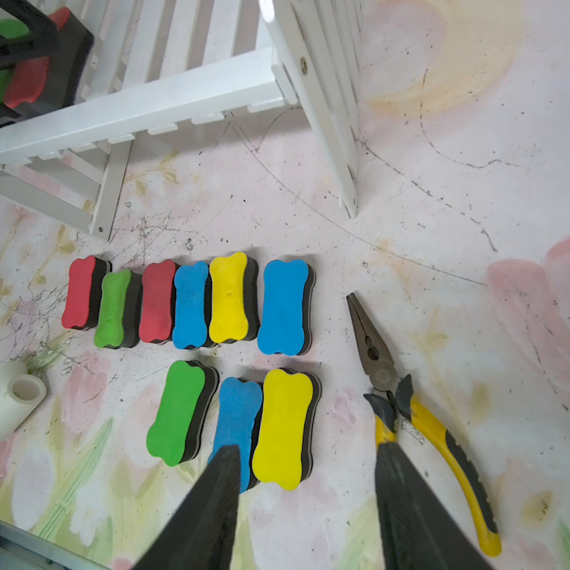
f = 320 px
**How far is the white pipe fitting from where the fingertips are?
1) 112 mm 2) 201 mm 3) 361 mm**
3

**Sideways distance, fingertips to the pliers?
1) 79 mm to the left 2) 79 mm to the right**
2

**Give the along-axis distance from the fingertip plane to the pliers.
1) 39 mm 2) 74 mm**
2

